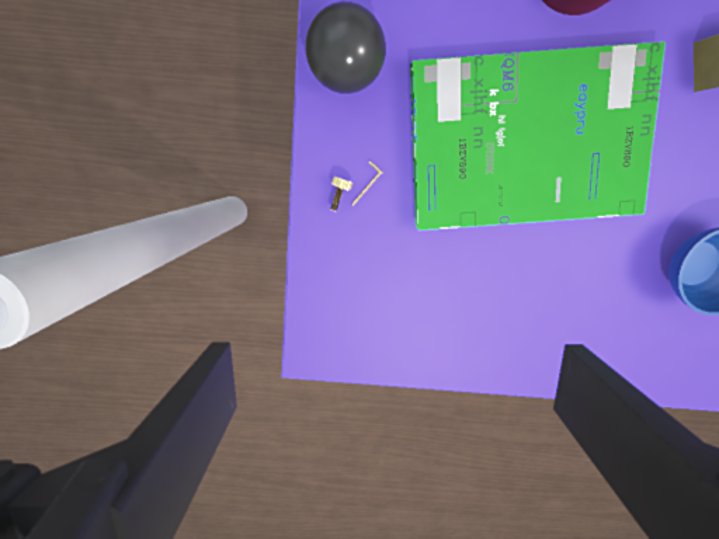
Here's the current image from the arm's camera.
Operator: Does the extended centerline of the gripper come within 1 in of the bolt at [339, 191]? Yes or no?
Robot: no
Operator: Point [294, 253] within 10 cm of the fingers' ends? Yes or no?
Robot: no
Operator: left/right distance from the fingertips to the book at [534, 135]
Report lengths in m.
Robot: 0.149 m right.
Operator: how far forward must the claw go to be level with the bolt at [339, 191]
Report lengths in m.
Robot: 0.284 m from the fingertips.
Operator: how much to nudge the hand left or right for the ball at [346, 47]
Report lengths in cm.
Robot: Best guess: 2.1 cm left.
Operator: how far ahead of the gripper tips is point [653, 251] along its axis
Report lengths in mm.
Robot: 299 mm forward.
